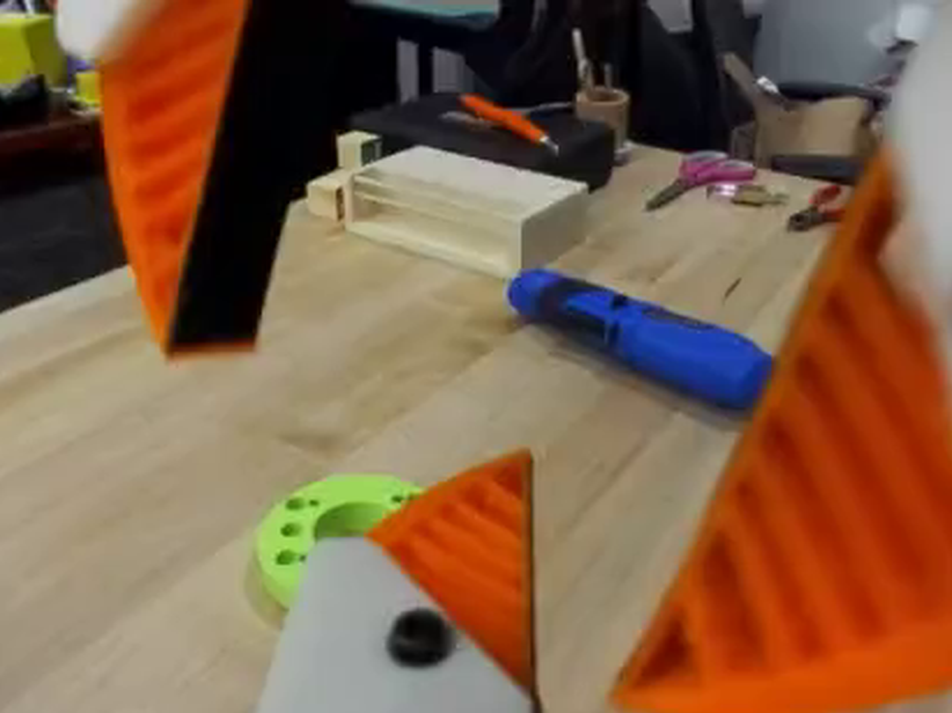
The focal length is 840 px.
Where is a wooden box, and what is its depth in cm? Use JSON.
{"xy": [462, 209], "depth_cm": 69.4}
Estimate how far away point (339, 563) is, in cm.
12.6
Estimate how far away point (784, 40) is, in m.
2.259
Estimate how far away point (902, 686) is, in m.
0.107
